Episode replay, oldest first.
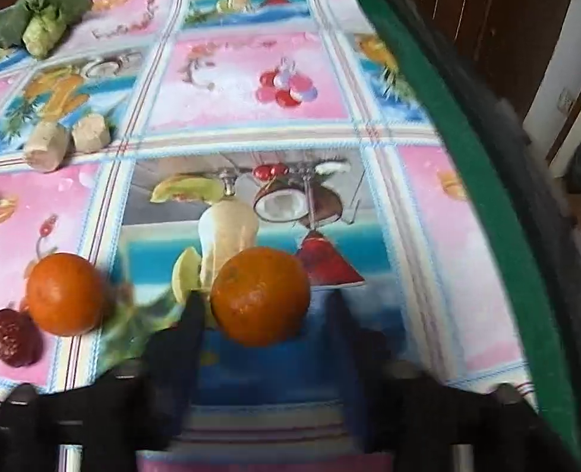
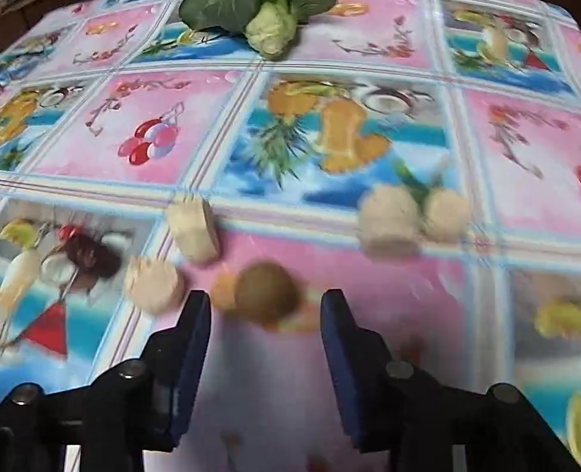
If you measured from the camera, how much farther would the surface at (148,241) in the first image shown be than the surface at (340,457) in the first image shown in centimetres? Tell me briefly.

Around 4.8 centimetres, I think.

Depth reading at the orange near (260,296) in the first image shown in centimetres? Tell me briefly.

The depth is 11.1 centimetres.

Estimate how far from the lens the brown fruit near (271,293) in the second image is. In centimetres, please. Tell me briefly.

It's about 12.7 centimetres away.

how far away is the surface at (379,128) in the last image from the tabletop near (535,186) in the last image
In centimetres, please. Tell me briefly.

Just about 10.0 centimetres.

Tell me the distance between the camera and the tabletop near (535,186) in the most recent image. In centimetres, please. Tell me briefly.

Looks like 17.3 centimetres.

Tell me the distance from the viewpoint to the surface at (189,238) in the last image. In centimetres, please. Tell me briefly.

Looks like 14.0 centimetres.

